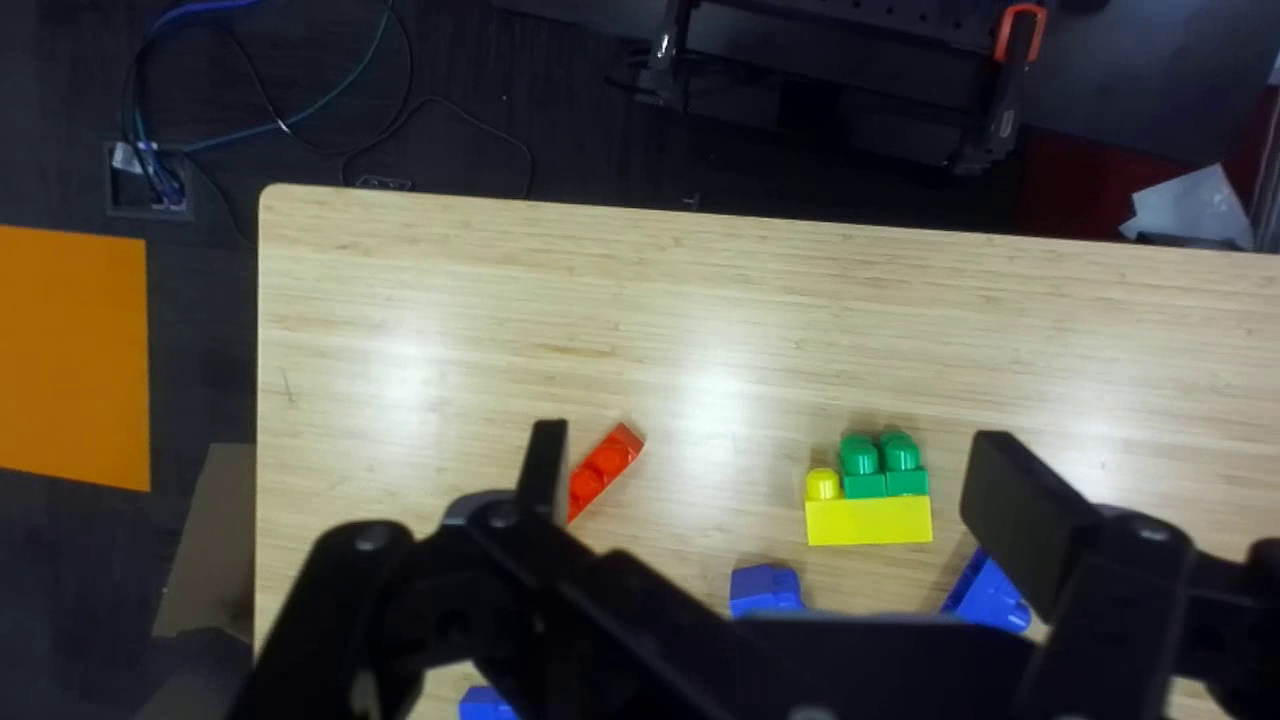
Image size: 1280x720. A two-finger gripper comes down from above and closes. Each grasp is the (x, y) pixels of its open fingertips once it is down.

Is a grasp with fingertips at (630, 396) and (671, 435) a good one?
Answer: No

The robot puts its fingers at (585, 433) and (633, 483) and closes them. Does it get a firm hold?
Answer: Yes

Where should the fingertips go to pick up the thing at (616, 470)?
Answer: [[590, 437], [631, 476]]

